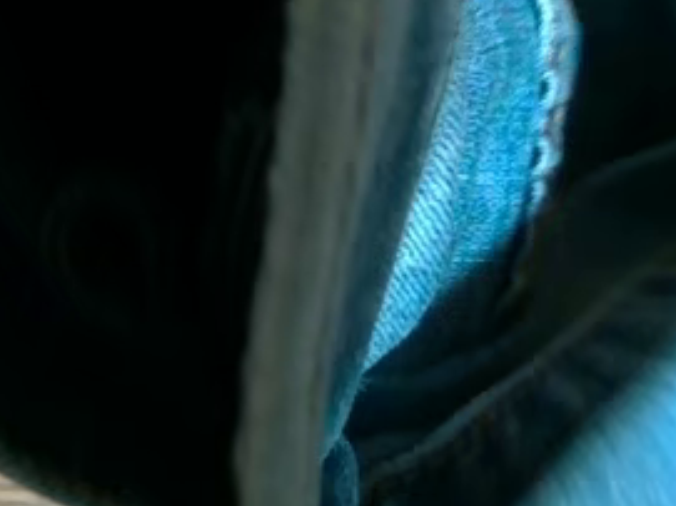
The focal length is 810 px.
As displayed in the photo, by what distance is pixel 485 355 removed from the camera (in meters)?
0.24

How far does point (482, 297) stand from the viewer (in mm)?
234

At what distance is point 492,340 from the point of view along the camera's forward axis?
0.773ft

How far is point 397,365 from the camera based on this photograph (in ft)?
0.77

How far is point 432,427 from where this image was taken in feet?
0.76

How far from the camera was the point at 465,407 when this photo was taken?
0.762 feet

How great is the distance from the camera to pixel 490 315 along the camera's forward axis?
235mm
